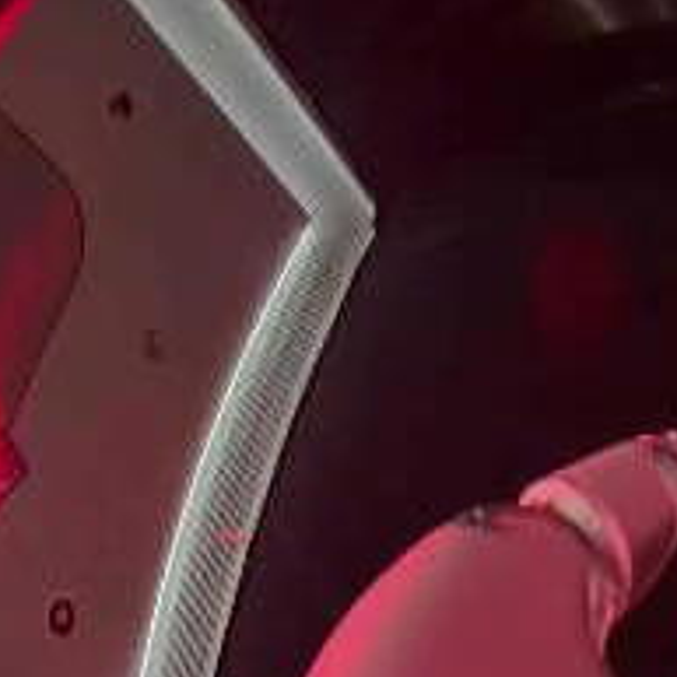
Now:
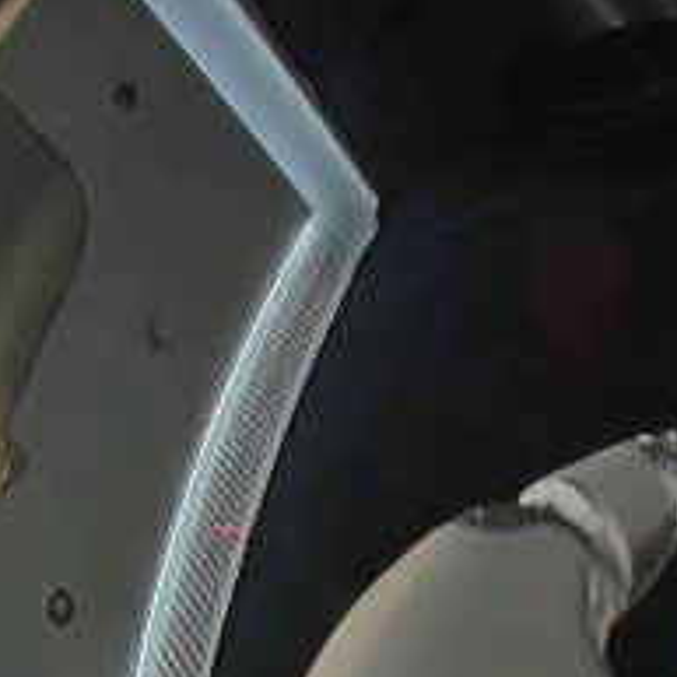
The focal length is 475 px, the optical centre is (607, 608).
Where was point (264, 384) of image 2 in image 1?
[264, 391]
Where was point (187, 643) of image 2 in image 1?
[191, 648]
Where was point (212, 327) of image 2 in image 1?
[211, 335]
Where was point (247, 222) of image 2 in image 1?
[244, 230]
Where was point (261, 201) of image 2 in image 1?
[258, 209]
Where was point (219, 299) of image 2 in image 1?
[218, 307]
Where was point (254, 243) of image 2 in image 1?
[252, 251]
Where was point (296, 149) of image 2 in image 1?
[293, 156]
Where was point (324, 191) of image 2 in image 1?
[322, 198]
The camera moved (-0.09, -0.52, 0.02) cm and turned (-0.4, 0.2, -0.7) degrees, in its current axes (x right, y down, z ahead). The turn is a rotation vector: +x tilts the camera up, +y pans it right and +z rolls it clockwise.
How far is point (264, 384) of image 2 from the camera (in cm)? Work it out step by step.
Match in image 1: (264, 391)
Lens distortion: too large to triangulate
Estimated depth ≈ 129.6 cm
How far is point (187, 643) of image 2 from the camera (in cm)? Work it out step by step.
Match in image 1: (191, 648)
Lens distortion: too large to triangulate
Estimated depth ≈ 109.7 cm
